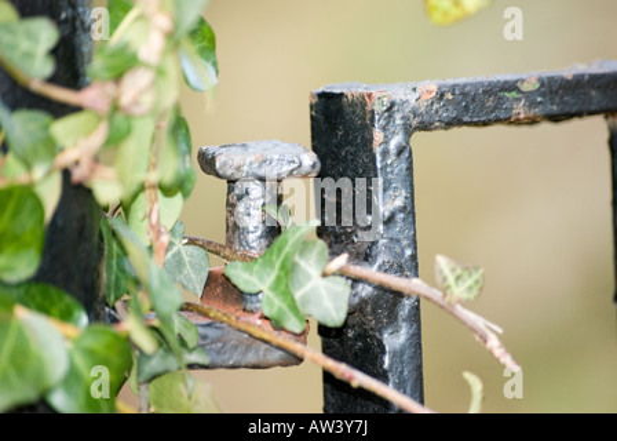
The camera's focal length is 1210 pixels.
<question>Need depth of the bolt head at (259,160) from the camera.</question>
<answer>Around 331 mm.</answer>
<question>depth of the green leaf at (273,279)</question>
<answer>Around 314 mm.</answer>
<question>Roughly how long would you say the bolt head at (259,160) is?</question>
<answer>Around 33 mm.</answer>
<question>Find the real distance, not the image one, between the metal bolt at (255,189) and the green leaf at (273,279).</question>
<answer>Around 33 mm.</answer>
